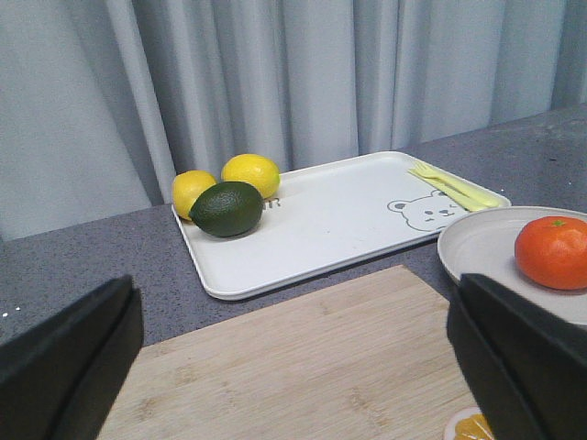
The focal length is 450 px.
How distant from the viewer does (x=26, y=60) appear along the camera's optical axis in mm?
516

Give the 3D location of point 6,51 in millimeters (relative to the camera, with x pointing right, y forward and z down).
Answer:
(-321, 505, -165)

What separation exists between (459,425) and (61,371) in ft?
0.876

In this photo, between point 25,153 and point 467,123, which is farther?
point 467,123

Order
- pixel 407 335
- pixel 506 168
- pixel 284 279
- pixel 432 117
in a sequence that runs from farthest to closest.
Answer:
pixel 432 117
pixel 506 168
pixel 284 279
pixel 407 335

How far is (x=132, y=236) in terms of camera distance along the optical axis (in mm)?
567

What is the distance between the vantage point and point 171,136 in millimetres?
646

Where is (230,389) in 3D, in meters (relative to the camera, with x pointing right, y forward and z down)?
(-0.044, 0.315, 0.132)

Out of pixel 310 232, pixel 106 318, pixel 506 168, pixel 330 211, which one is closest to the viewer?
pixel 106 318

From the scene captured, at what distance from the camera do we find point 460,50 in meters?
0.794

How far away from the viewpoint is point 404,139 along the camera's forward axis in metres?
0.808

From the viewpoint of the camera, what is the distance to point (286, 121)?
716 mm

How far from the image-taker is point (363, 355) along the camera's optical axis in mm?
336

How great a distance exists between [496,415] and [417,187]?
563 millimetres

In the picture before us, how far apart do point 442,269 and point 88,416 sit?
412 mm

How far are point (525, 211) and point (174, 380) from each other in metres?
0.394

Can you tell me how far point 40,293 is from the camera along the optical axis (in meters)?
0.467

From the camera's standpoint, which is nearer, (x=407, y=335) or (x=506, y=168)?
(x=407, y=335)

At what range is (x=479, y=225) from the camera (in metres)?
0.490

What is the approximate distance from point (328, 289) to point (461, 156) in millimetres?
434

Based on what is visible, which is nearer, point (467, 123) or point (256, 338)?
point (256, 338)

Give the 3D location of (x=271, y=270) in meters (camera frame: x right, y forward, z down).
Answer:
(-0.023, 0.462, 0.073)

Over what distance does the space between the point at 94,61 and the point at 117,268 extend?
26.2 cm
